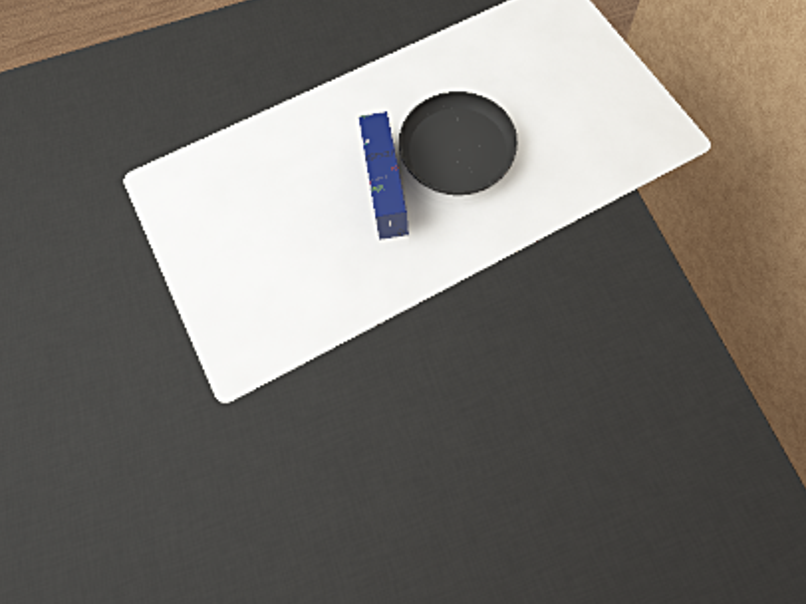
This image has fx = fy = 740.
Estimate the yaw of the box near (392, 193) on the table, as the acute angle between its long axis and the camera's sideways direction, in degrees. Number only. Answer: 80
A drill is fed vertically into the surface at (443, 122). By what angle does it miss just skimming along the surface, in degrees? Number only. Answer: 89
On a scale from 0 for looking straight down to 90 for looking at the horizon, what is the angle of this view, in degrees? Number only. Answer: 20
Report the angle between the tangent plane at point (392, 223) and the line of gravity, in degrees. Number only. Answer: 1
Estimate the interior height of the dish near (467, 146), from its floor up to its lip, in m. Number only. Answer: 0.017
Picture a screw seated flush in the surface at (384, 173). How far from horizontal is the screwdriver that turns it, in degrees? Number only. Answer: 90
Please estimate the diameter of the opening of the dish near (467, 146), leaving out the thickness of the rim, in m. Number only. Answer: 0.117
